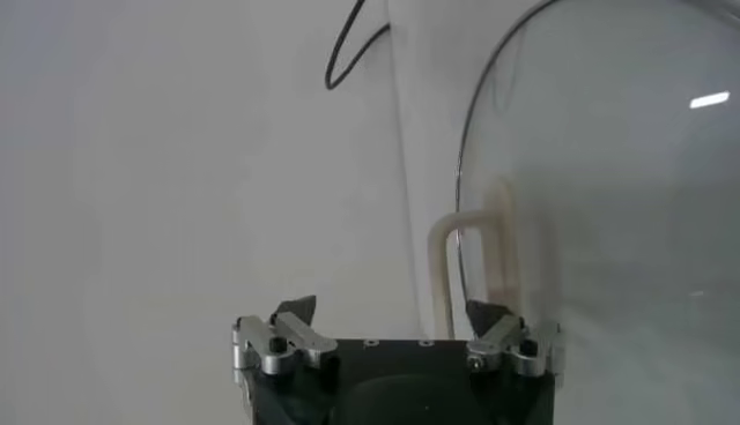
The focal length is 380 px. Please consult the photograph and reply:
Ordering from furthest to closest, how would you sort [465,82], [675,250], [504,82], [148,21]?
1. [148,21]
2. [465,82]
3. [504,82]
4. [675,250]

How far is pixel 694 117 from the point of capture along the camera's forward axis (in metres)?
0.119

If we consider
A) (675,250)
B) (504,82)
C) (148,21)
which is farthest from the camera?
(148,21)

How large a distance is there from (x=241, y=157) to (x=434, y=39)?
31.7 cm

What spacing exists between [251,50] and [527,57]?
1.455 ft

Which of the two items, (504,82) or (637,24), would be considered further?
(504,82)

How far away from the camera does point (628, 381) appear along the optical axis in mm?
158

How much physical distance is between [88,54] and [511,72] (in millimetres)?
563

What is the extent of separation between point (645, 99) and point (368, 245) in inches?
17.80

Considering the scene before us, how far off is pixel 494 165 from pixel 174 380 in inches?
21.19

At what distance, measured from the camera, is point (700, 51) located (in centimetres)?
11.5

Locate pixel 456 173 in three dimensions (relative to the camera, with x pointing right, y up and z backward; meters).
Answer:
(0.076, 0.037, -0.346)

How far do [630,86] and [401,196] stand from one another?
0.430 m

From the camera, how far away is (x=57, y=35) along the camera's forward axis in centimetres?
50.4

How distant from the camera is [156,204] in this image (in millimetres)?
531

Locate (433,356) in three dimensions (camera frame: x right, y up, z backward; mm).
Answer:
(25, -59, -156)

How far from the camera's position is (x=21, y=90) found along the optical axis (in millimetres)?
505

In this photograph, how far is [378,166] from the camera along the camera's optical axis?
0.562 metres

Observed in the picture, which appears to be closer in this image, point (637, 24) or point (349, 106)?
point (637, 24)

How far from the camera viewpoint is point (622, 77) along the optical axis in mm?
143

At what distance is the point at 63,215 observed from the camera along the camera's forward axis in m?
0.518

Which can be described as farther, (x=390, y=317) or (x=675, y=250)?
(x=390, y=317)

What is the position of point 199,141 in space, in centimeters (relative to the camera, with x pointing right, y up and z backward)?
(-24.3, 10.2, -53.4)
